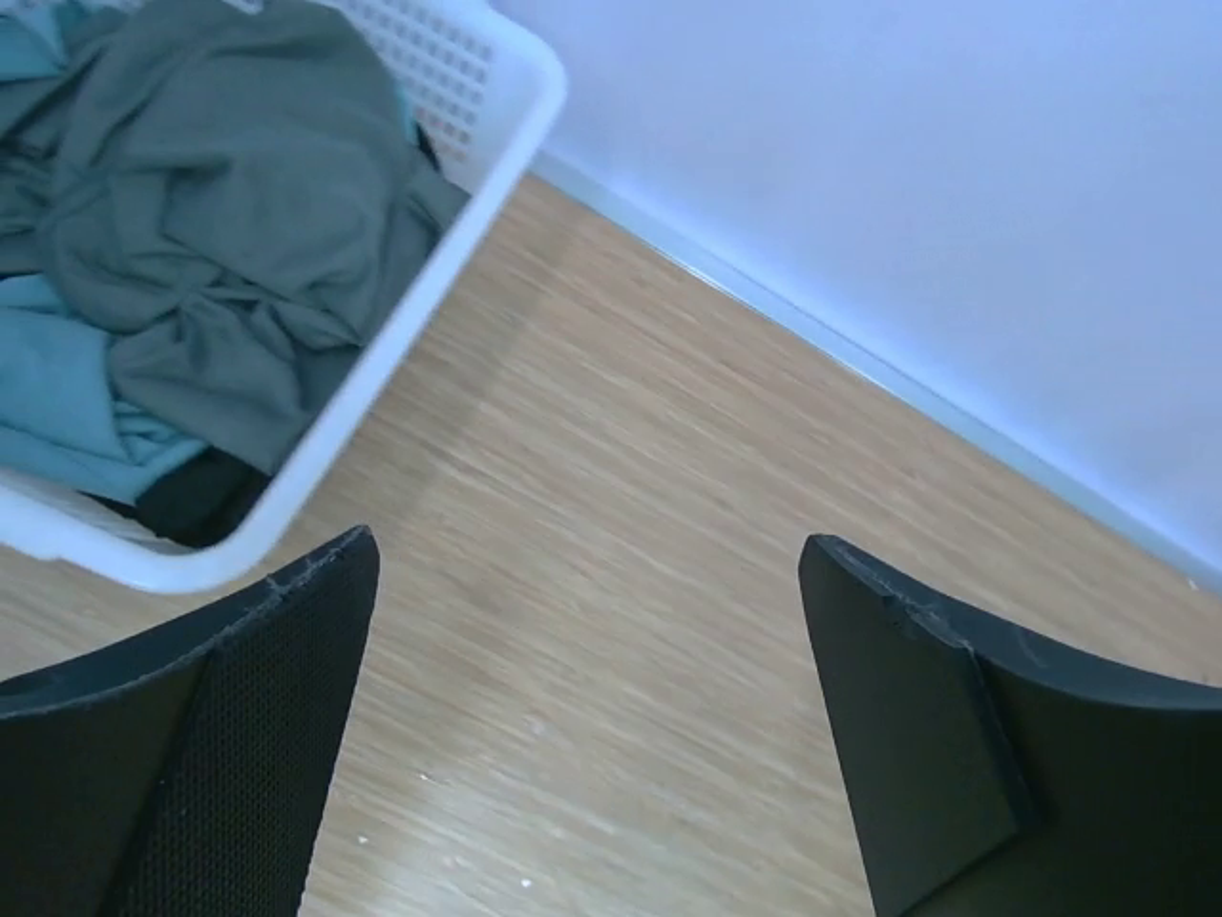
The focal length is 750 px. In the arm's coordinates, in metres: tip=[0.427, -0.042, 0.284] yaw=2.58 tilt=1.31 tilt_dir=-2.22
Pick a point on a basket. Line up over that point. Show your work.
Basket: at (482, 81)
Spot straight below the gripper: (433, 702)
Gap right in the picture ≈ -0.017 m, ignoring height (the point only appears right of the landing spot because of the viewpoint)
Gap up in the picture ≈ 0.331 m
Picture right, in the arm's axes = (cos(yaw), sin(yaw)) = (cos(2.58), sin(2.58)) = (-0.846, 0.533)
Picture up, in the arm's axes = (-sin(yaw), cos(yaw)) = (-0.533, -0.846)
Move = gap right × picture right + gap up × picture up = -0.017 × (-0.846, 0.533) + 0.331 × (-0.533, -0.846) = (-0.162, -0.289) m
Target = tip + move = (0.427, -0.042) + (-0.162, -0.289) = (0.265, -0.331) m
Distance to move = √((-0.162)² + (-0.289)²) = 0.331 m
Lined up to begin with (within 0.02 m)? 0.331 ≥ 0.02, so no
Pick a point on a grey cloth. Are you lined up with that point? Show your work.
Grey cloth: at (249, 209)
Spot straight below the gripper: (433, 702)
Gap right in the picture ≈ -0.117 m
Gap up in the picture ≈ 0.208 m
Picture right, in the arm's axes = (cos(yaw), sin(yaw)) = (cos(2.58), sin(2.58)) = (-0.846, 0.533)
Picture up, in the arm's axes = (-sin(yaw), cos(yaw)) = (-0.533, -0.846)
Move = gap right × picture right + gap up × picture up = -0.117 × (-0.846, 0.533) + 0.208 × (-0.533, -0.846) = (-0.012, -0.238) m
Target = tip + move = (0.427, -0.042) + (-0.012, -0.238) = (0.415, -0.280) m
Distance to move = √((-0.012)² + (-0.238)²) = 0.238 m
Lined up (within 0.02 m)? 0.238 ≥ 0.02, so no
